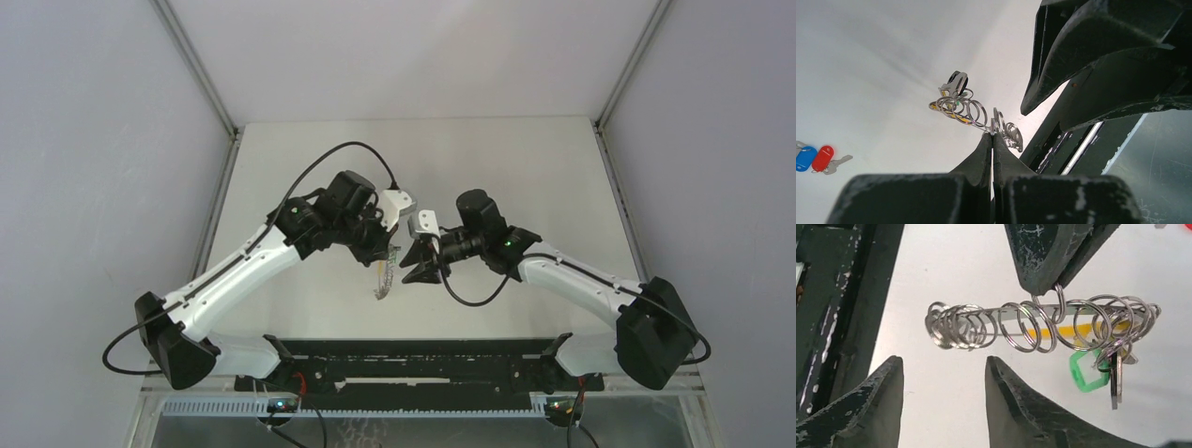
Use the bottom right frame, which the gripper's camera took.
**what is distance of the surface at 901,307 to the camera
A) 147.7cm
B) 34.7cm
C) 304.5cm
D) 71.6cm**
B

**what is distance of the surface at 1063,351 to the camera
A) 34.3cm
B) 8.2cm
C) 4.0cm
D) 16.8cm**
A

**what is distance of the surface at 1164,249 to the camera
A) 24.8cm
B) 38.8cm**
B

